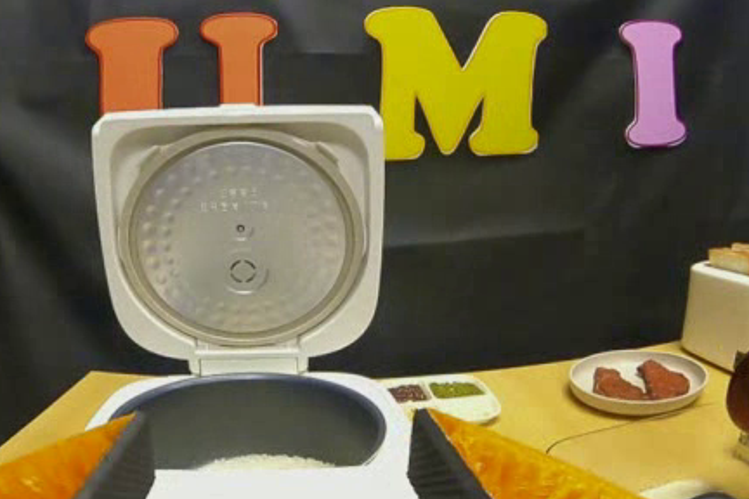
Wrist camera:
(1) Could you tell me whether the lid at [241, 186] would fit into a gap 400 mm wide?
A: No B: Yes
Solution: B
(2) Find the depth of the lid at [241, 186].
A: 410 mm B: 87 mm C: 40 mm D: 189 mm
Solution: A
